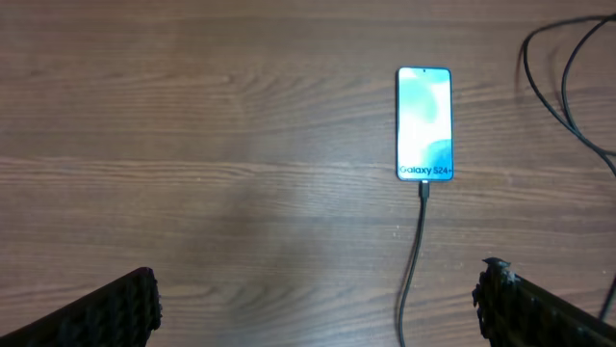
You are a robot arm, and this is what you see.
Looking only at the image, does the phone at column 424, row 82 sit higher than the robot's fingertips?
yes
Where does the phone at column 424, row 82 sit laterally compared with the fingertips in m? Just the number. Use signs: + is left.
-0.160
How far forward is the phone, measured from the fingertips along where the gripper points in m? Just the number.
0.373
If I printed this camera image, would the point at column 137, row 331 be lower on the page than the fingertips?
yes
